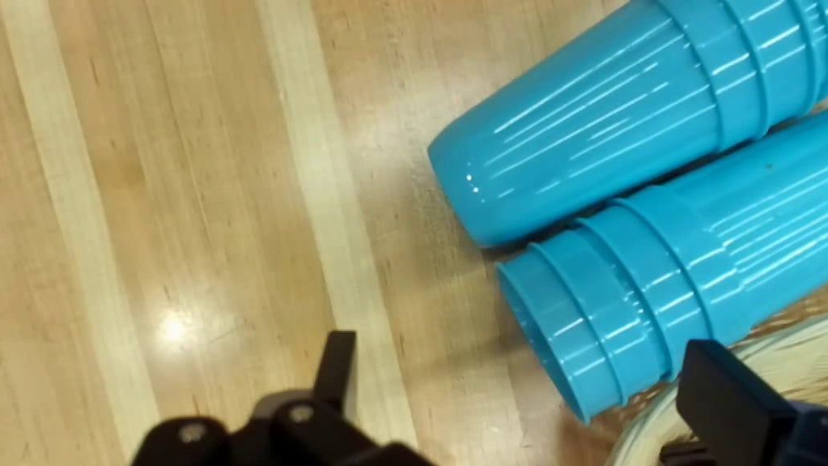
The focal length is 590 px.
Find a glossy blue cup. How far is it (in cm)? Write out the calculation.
Position in the image: (665, 272)
Edges: (701, 168), (780, 309)
Apparent size = sqrt((780 - 701)^2 + (309 - 168)^2) = 162 px
Actual size ≈ 6.1 cm
Depth = focal length * actual size / apparent size = 590 * 6.1 / 162 = 22.2 cm
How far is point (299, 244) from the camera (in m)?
0.300
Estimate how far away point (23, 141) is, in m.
0.311
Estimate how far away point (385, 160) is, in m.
0.291
